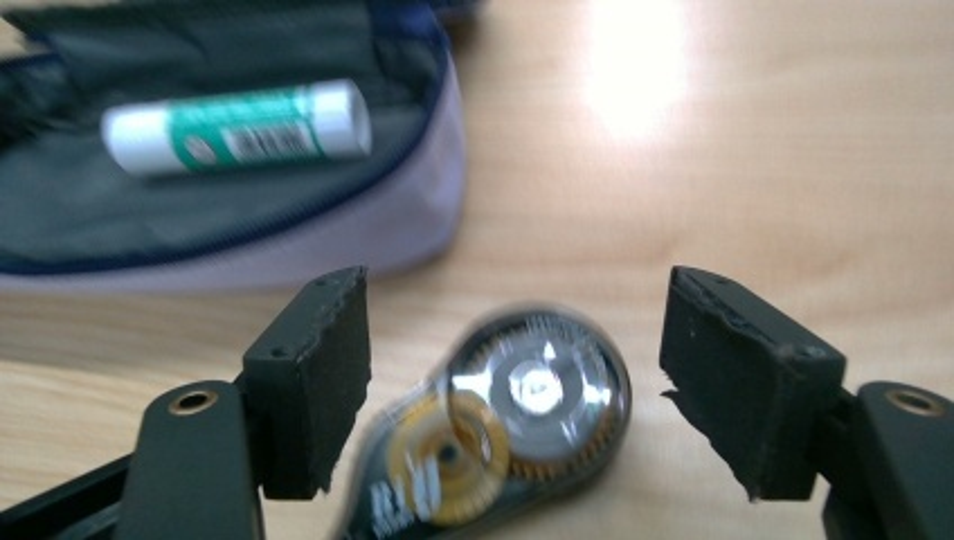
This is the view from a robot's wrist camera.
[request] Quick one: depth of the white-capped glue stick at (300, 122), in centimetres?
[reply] 17.8
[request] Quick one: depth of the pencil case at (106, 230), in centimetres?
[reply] 17.5
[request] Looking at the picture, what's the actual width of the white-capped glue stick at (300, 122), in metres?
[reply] 0.026
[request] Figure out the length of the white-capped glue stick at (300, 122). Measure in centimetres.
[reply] 9.9
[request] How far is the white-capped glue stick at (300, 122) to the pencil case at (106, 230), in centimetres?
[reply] 8.0
